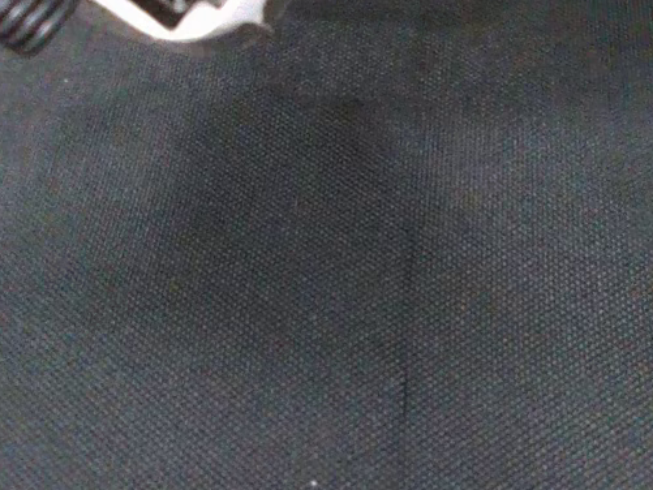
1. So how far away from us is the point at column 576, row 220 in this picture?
roughly 4.7 inches
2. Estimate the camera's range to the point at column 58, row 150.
roughly 5.2 inches
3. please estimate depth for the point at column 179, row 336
roughly 4.5 inches
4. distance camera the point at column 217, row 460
roughly 4.1 inches
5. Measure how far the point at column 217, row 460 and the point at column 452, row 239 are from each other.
roughly 1.8 inches
